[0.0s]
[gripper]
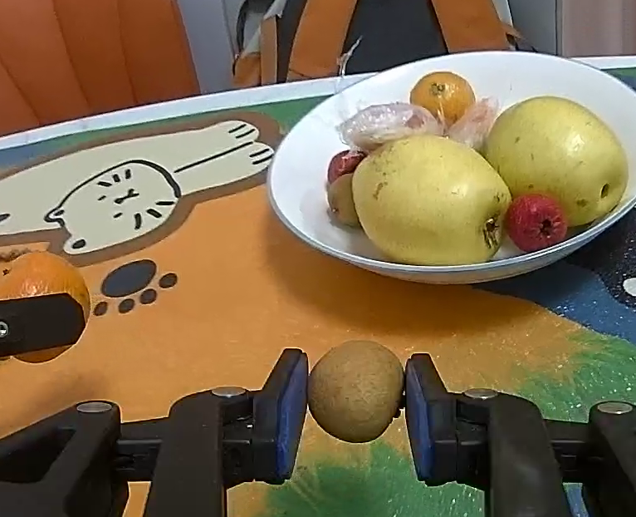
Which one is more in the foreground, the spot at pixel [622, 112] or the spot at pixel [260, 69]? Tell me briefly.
That's the spot at pixel [622, 112].
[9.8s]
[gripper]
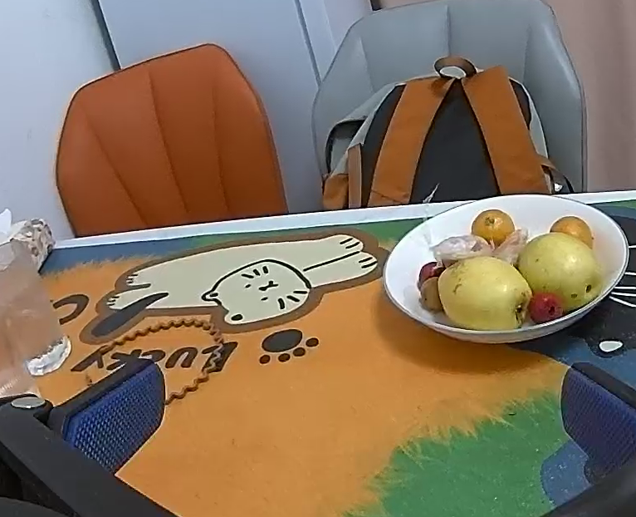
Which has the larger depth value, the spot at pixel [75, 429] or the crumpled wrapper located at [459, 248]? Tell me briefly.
It would be the crumpled wrapper located at [459, 248].
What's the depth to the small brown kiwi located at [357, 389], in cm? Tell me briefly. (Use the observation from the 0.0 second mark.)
12.7 cm, roughly.
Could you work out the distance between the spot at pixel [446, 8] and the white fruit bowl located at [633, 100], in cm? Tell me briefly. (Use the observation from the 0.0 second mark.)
About 40.0 cm.
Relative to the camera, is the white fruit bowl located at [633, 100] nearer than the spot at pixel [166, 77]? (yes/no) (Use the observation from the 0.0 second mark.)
Yes
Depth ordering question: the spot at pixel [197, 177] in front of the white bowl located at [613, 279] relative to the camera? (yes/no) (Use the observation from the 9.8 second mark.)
No
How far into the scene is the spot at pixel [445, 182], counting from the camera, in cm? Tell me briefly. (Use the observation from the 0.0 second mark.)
It's roughly 24.3 cm from the lens.
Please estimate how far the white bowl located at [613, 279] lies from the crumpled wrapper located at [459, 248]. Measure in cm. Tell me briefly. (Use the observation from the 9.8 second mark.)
That's roughly 12.3 cm.
